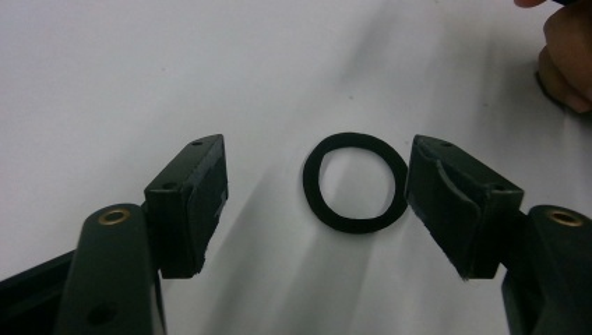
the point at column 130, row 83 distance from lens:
5.6 inches.
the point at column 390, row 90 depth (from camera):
6.3 inches.
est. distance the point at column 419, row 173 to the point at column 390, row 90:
3.3 inches.
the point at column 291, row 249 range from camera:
4.4 inches.
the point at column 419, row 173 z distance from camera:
3.5 inches.
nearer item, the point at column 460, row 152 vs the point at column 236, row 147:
The point at column 460, row 152.
